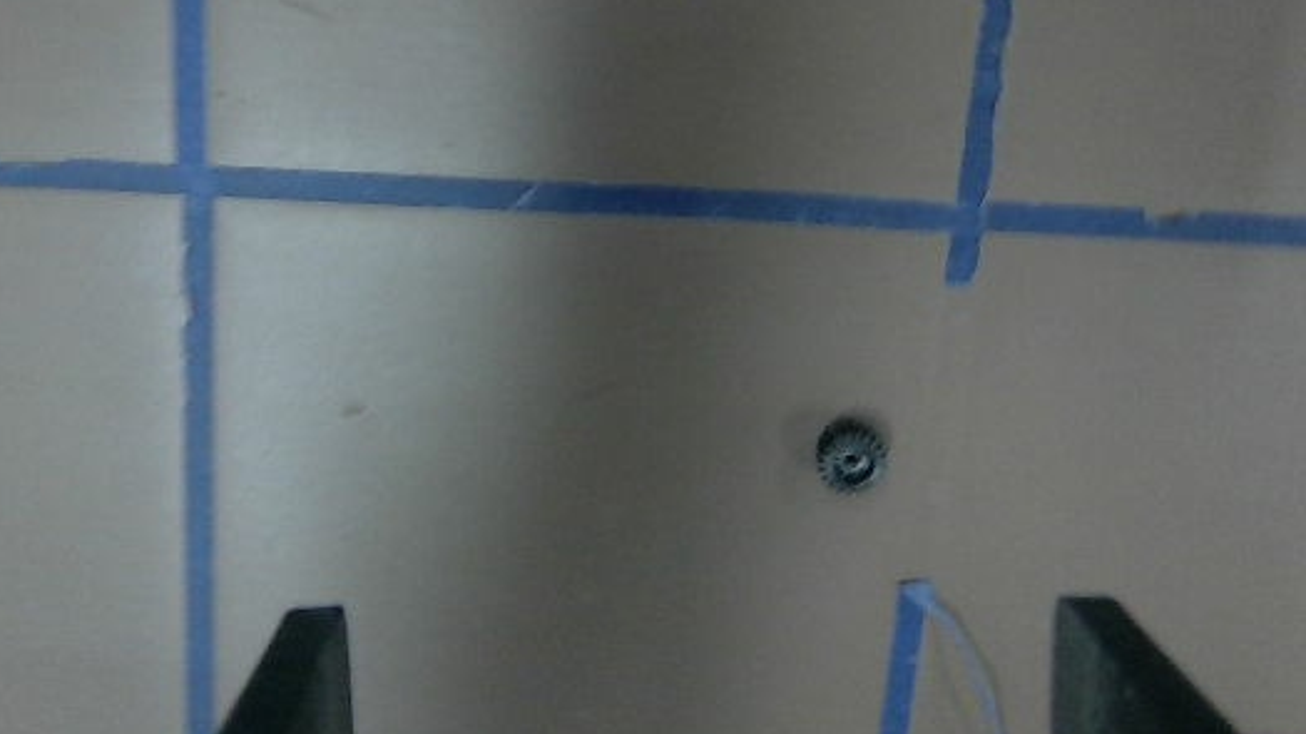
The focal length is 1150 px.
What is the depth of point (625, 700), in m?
0.38
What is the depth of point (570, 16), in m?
0.34
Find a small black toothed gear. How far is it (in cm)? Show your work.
Location: (854, 454)
Edges: (852, 419), (852, 491)
Size in pixels = 491 − 419 = 72 px
Real size ≈ 2.3 cm
Depth = focal length × real size / size in pixels = 1150 × 2.3 / 72 = 36.7 cm
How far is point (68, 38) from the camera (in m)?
0.34
